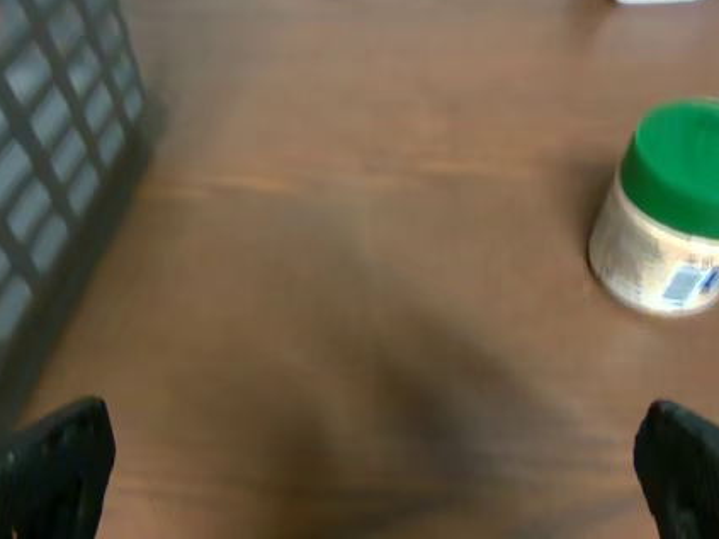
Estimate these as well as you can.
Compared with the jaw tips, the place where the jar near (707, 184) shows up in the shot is higher.
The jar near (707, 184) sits 186 mm from the gripper's fingertips.
